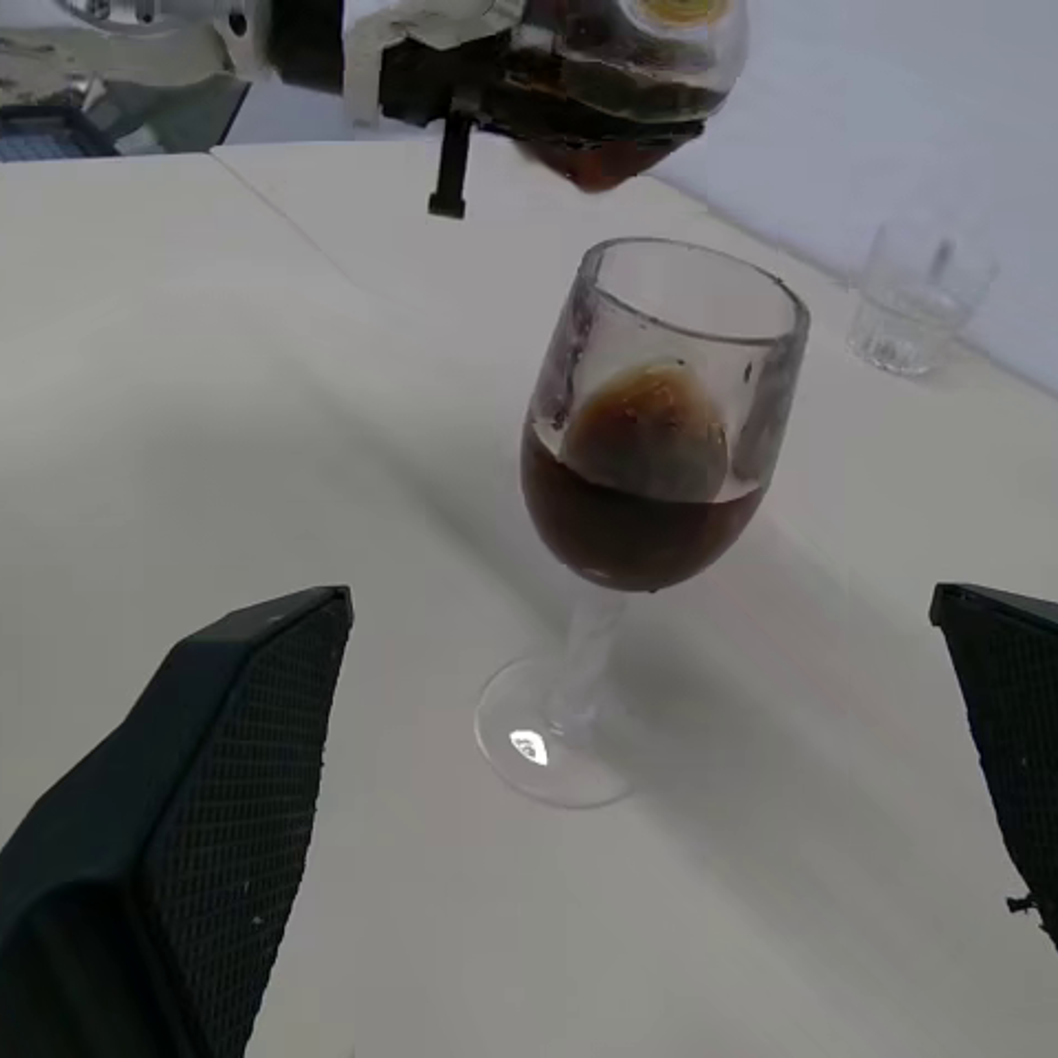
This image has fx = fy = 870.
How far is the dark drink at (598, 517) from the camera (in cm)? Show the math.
True size ≈ 5.6 cm
Edge pixels: (523, 497), (723, 551)
Size in the image = sqrt((723 - 523)^2 + (551 - 497)^2) = 207 px
Distance = focal length * true size / size in the image = 870 * 5.6 / 207 = 23.5 cm
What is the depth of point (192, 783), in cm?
6.3
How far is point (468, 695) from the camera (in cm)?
32.9
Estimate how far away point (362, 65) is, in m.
0.247
